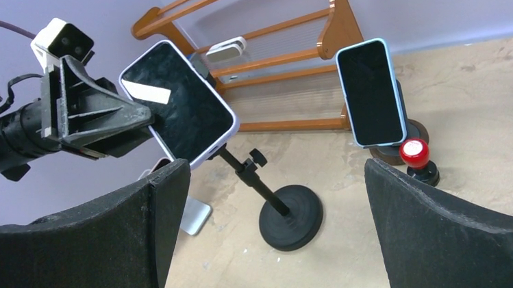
If you read the image row by row starting at the bottom edge, which of the phone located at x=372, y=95 or the red knob comes up first? the red knob
Is it true that the phone is anywhere but the left half of the image? yes
To fix the centring error on the red knob, should the camera be rotated right or left? right
When laying out callouts, which side of the phone, right or left, is nearer the gripper? left
Seen from the wrist camera, if a straight sideways move brings the gripper against the red knob, which side of the red knob, left or right, stays untouched? right
